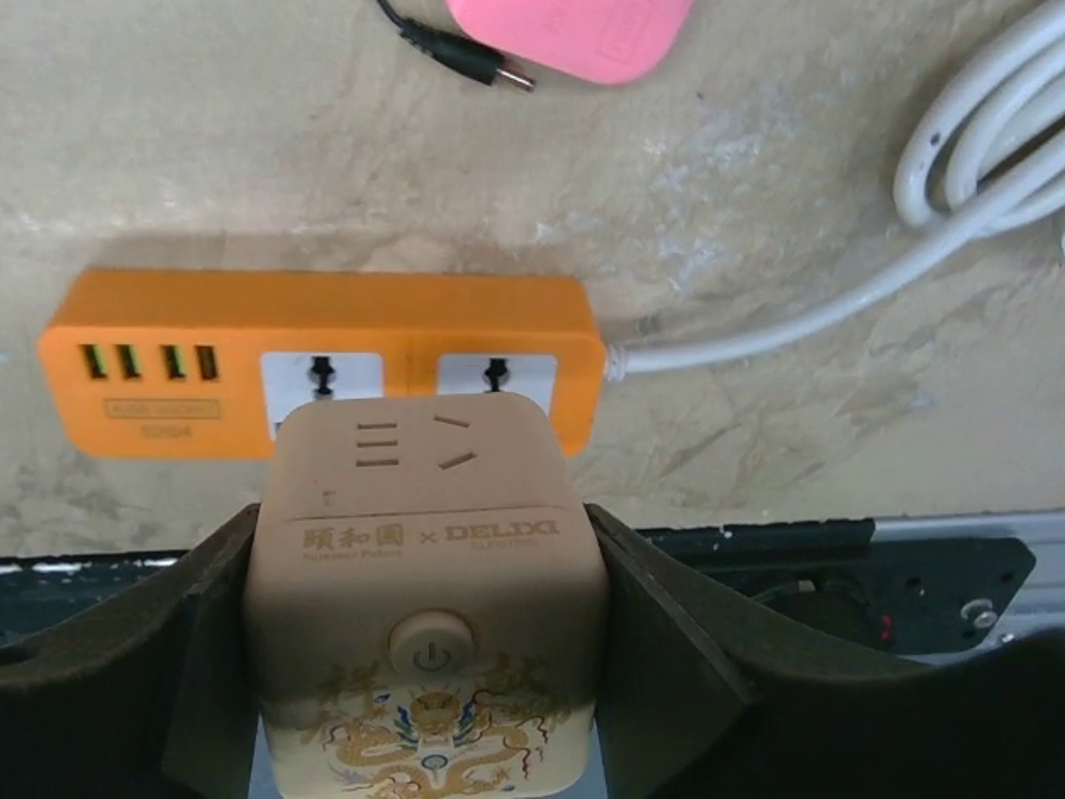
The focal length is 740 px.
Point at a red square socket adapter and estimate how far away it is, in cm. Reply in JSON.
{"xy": [597, 31], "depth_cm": 17.3}
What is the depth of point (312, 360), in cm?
20.7
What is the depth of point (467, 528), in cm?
11.7
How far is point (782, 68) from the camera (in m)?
0.19
